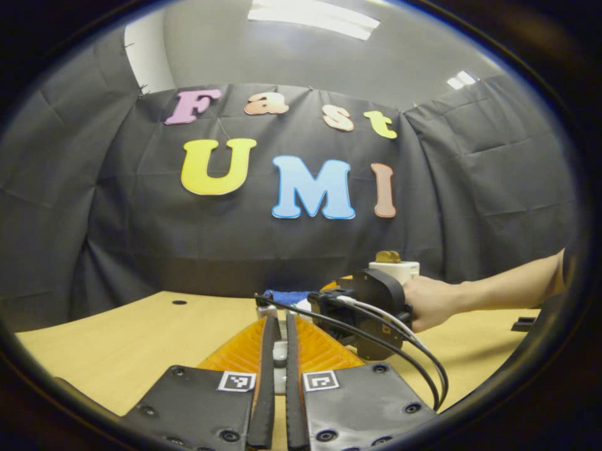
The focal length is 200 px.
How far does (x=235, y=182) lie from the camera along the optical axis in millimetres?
821

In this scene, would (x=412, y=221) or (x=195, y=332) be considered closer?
(x=195, y=332)

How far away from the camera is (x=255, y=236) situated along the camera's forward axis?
798mm

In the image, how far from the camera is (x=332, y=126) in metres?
1.006

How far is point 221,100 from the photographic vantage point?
92.9 centimetres

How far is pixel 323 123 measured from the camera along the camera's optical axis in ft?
3.298

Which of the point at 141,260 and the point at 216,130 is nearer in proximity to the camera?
the point at 141,260

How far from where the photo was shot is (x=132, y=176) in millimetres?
683

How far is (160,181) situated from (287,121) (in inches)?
29.48

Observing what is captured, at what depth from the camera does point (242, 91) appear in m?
0.986

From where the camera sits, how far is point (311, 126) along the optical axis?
0.982 m

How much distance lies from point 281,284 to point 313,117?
1.025 meters

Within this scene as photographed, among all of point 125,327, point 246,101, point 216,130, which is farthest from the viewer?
point 246,101

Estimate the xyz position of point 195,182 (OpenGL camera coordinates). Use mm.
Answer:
(-458, 220, -774)

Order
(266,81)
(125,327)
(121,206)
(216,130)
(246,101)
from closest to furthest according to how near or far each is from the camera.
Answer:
(125,327) < (121,206) < (216,130) < (246,101) < (266,81)

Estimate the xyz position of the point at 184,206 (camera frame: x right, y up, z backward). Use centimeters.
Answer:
(-49.1, 9.7, -74.6)

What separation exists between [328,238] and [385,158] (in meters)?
0.666

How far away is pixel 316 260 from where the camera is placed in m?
0.828

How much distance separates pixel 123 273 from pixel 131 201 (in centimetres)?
38.6

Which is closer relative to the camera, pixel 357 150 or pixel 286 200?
pixel 286 200

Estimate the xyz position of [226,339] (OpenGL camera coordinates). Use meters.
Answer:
(-0.159, -0.295, -0.360)

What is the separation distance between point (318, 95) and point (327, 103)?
3.83 inches

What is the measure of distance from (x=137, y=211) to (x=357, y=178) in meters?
1.068
